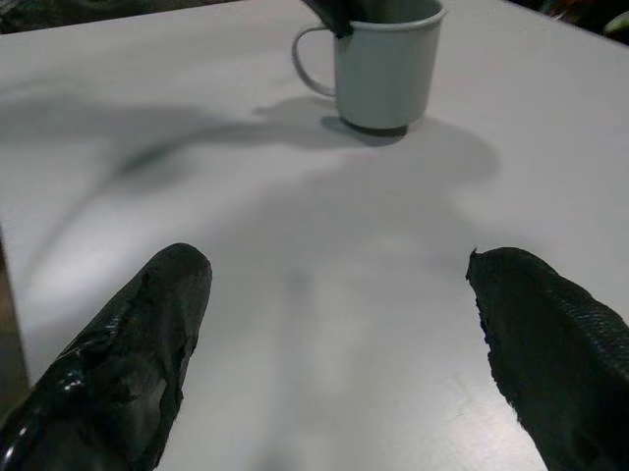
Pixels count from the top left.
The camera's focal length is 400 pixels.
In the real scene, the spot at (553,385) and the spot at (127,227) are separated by 0.240 metres, point to point.
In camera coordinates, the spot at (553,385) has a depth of 0.065 metres.
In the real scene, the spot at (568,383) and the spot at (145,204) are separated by 0.250 metres, point to point.
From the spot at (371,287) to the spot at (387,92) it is 0.151 metres.
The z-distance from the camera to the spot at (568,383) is 0.062 metres.
